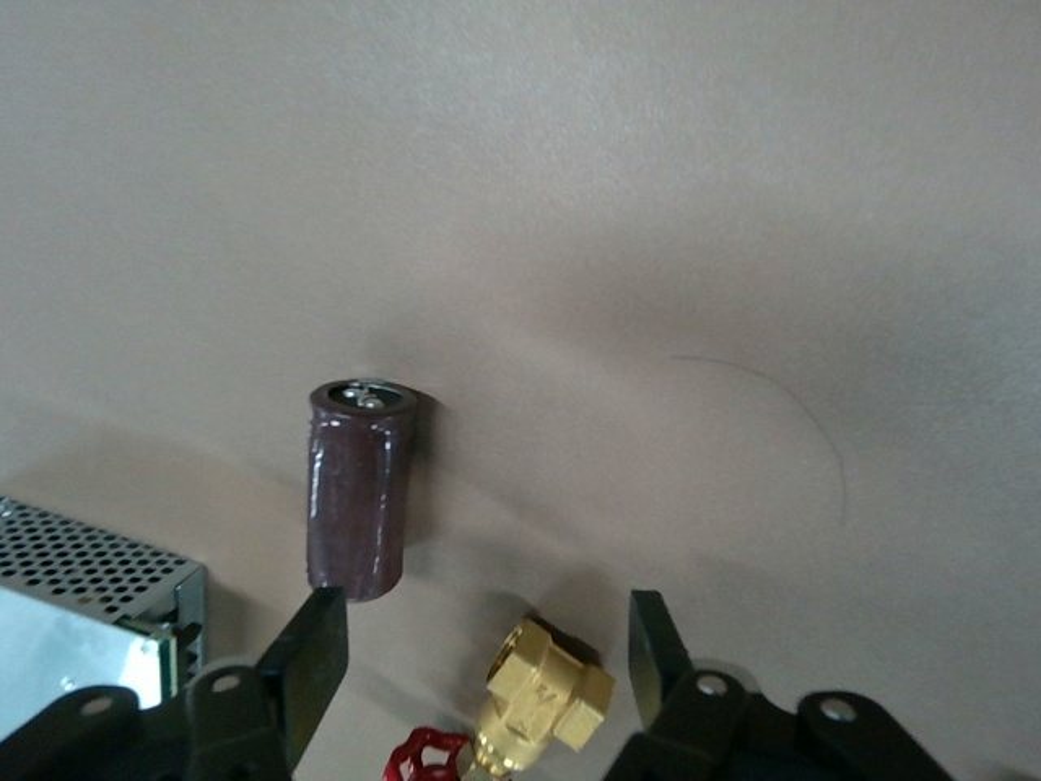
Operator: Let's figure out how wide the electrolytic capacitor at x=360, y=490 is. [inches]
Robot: 1.1
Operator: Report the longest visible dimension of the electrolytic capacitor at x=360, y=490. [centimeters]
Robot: 6.7
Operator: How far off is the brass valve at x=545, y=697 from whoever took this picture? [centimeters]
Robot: 18.5
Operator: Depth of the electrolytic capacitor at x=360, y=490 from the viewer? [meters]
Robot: 0.180
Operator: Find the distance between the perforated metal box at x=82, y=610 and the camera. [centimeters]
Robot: 20.2
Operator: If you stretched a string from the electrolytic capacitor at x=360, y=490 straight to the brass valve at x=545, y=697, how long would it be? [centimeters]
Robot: 8.1
